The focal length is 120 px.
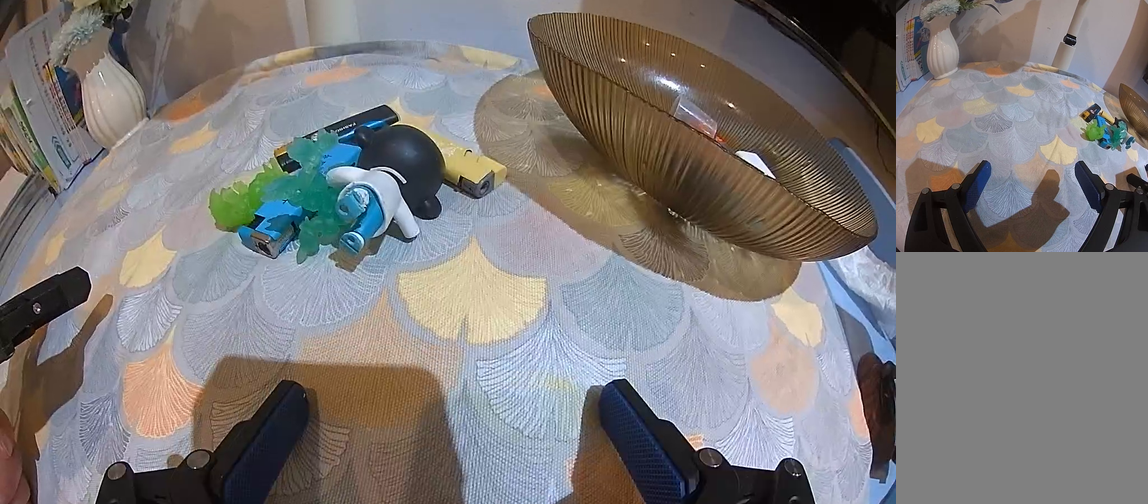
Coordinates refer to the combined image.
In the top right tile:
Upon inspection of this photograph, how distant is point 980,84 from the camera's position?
0.23 m

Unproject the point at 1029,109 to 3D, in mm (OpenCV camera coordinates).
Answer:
(12, -28, 199)

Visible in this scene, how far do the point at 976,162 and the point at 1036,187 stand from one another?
0.234ft

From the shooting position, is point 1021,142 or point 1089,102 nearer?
point 1021,142

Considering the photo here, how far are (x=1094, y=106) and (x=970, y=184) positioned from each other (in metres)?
0.28

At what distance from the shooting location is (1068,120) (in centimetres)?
20.0

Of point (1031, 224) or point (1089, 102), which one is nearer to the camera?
point (1031, 224)

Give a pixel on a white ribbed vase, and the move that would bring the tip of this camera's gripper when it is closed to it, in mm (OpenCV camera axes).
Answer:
(943, 52), offset (-197, -209, 64)

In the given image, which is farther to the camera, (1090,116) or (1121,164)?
(1090,116)

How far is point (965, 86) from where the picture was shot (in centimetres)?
21.6

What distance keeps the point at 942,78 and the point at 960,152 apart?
0.22 meters

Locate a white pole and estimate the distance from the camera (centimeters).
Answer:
(1069, 39), 23.1 centimeters

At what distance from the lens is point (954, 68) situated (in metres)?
0.25

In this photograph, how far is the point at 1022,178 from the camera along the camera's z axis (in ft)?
0.39

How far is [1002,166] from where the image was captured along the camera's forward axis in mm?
125

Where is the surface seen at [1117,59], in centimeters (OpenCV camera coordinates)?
(36.9, -26.9, 30.0)

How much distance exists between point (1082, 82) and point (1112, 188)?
33.0 cm

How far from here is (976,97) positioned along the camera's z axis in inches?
7.76

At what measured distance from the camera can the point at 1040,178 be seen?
12.3 cm
